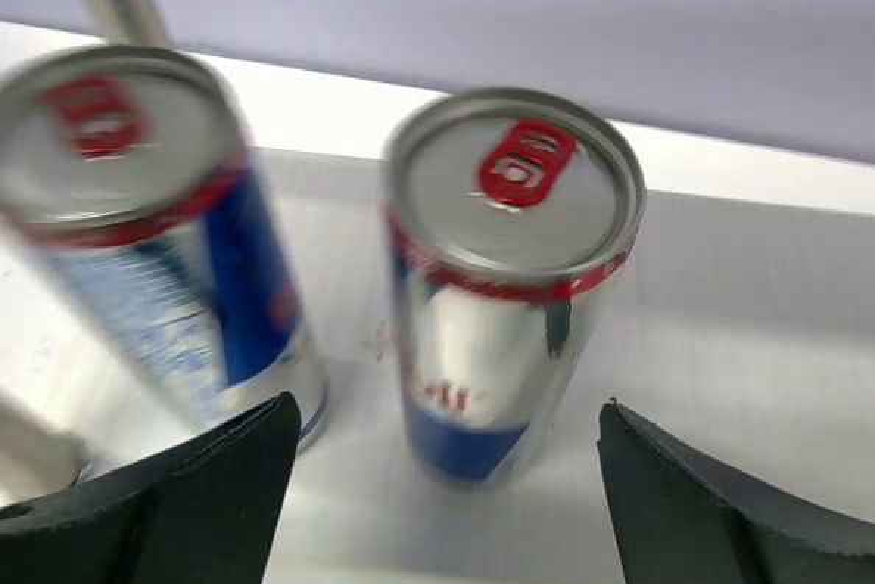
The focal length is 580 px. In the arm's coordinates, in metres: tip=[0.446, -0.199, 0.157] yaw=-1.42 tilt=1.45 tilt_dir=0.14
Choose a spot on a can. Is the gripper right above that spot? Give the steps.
Can: at (516, 189)
Going straight down, the gripper lands at: (446, 412)
Gap right in the picture ≈ 0.009 m
Gap up in the picture ≈ 0.021 m
Picture right, in the arm's axes = (cos(yaw), sin(yaw)) = (cos(-1.42), sin(-1.42)) = (0.150, -0.989)
Picture up, in the arm's axes = (-sin(yaw), cos(yaw)) = (0.989, 0.150)
Move = gap right · picture right + gap up · picture up = 0.009 · (0.150, -0.989) + 0.021 · (0.989, 0.150) = (0.022, -0.006) m
New position = tip + move = (0.446, -0.199) + (0.022, -0.006) = (0.468, -0.205) m
Distance to move = √(0.022² + (-0.006)²) = 0.023 m
Lined up (within 0.02 m)? 0.023 ≥ 0.02, so no
